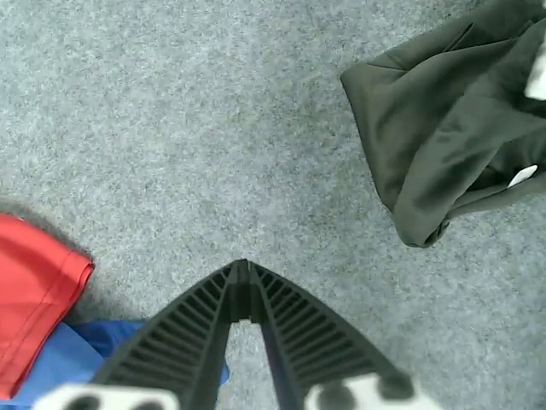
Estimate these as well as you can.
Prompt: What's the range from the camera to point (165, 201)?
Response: roughly 0.309 m

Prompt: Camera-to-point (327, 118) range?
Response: roughly 0.298 m

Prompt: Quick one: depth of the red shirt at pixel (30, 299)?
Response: roughly 0.276 m

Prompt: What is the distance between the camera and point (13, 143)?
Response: roughly 0.332 m

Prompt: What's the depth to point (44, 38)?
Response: roughly 0.337 m

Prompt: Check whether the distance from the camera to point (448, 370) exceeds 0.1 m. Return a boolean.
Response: true

